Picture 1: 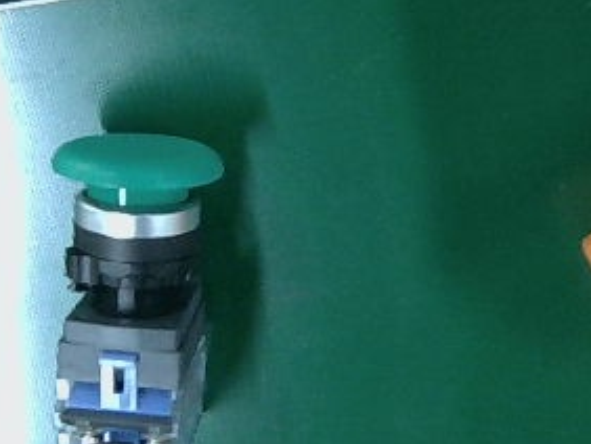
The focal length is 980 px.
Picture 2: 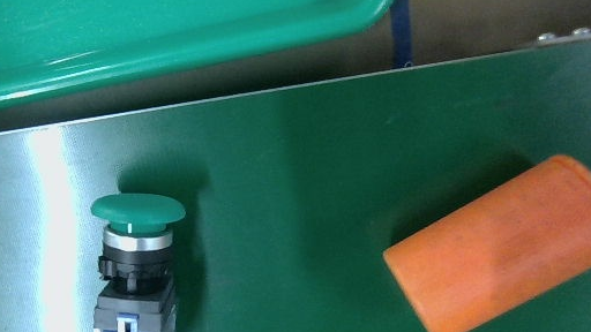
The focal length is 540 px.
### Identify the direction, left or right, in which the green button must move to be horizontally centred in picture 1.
Right.

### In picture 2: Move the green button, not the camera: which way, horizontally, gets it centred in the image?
Right.

